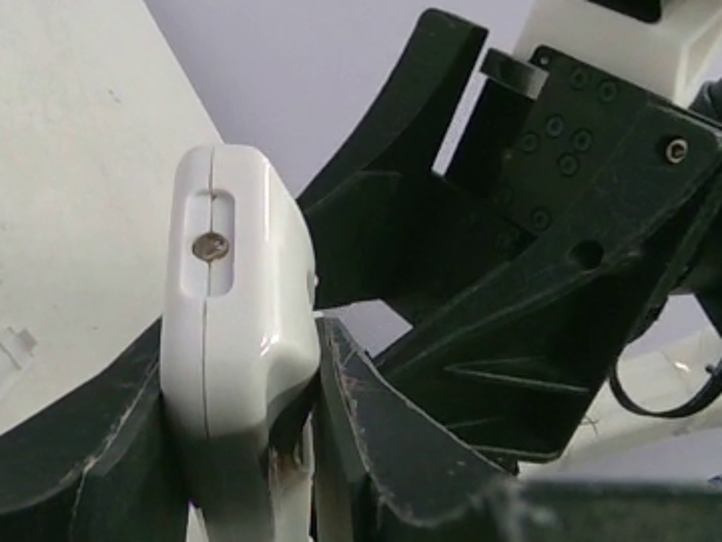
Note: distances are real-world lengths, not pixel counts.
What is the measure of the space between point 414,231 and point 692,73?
9.5 cm

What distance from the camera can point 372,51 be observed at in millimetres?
803

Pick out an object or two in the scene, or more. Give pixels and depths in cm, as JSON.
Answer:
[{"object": "remote control", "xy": [235, 332], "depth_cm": 10.2}]

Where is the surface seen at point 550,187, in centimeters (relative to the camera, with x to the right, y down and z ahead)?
(5.5, -2.4, 23.5)

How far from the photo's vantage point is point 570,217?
206 mm

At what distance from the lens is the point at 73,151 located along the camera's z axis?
0.537 metres

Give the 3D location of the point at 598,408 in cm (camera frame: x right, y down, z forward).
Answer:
(14.6, 8.5, 50.9)

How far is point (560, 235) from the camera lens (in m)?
0.205

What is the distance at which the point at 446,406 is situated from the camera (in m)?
0.206

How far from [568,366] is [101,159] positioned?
44.0 cm

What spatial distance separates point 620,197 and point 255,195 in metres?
0.119

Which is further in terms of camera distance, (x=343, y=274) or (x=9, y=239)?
(x=9, y=239)

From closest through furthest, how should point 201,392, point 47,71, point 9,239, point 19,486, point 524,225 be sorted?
point 19,486, point 201,392, point 524,225, point 9,239, point 47,71

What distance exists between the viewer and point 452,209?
25.9cm

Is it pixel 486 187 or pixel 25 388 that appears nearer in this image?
pixel 486 187

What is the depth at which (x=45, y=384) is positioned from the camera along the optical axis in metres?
0.401

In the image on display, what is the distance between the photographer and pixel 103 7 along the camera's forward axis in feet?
2.309

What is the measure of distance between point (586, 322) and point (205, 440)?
0.140 metres
